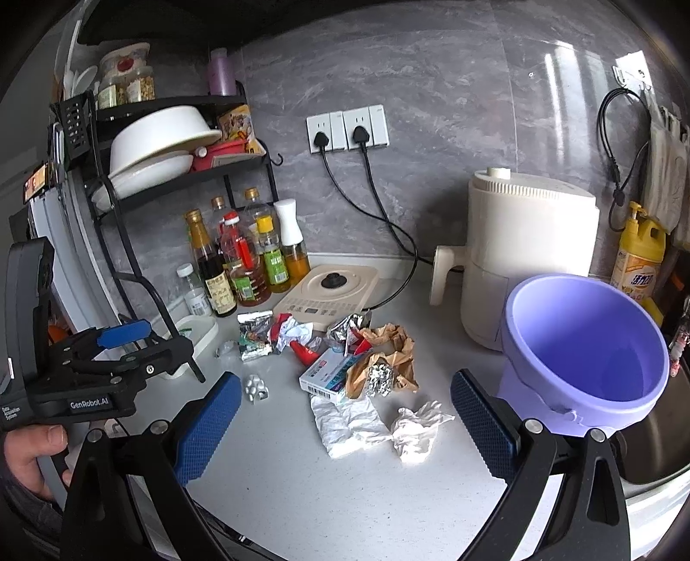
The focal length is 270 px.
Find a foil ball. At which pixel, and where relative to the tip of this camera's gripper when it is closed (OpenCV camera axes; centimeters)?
(380, 378), offset (4.4, 7.1, 20.3)

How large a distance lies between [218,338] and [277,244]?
25.0cm

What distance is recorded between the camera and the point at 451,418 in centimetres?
27.2

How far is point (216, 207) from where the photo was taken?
0.566 metres

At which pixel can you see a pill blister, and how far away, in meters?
[255,389], 0.357 meters

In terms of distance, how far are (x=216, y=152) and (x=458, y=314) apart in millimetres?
557

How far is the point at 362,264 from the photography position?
2.078ft

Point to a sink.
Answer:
(660, 440)

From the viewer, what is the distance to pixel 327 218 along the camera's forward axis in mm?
612

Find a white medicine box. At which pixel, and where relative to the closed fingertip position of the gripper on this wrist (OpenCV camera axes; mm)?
(328, 373), offset (-24, 70, 224)

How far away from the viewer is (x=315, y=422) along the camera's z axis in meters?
0.319

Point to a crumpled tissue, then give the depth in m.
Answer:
(416, 427), 0.273 m

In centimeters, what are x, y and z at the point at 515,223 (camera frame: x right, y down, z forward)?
(20.6, -8.7, 26.4)

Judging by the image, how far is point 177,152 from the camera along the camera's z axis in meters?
0.315

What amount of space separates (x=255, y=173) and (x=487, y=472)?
747 millimetres

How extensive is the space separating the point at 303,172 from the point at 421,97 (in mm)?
318

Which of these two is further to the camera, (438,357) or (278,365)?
(278,365)

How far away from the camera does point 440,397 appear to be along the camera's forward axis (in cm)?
32.3

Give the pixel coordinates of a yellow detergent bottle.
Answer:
[638,255]

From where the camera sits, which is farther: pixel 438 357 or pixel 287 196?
pixel 287 196

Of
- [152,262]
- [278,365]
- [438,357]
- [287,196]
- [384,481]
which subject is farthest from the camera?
[287,196]

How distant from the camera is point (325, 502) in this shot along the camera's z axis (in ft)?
0.725

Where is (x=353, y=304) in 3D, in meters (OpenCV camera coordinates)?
(0.016, 0.015, 0.496)
